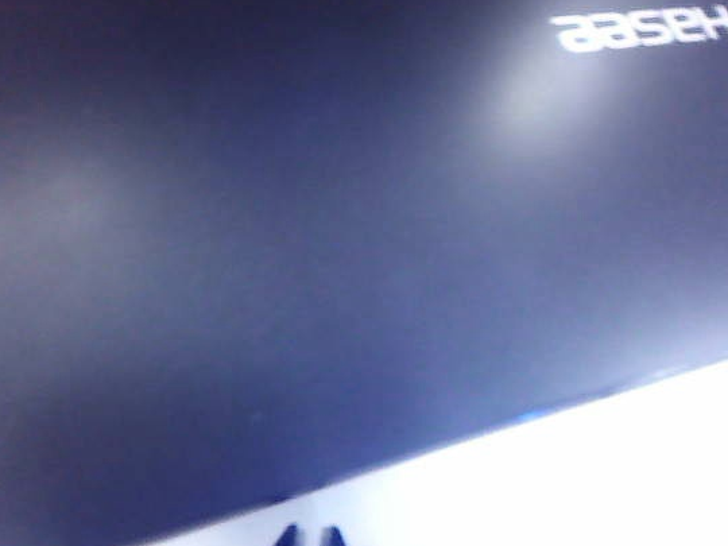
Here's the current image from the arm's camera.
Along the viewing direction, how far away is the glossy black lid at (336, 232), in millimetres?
105 millimetres
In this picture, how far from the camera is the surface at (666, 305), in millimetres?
111 millimetres
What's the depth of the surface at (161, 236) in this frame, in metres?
0.100 metres
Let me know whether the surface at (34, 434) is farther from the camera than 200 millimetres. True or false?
False
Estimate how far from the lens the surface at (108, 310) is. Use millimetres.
93 millimetres
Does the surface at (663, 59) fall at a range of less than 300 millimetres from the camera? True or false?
True
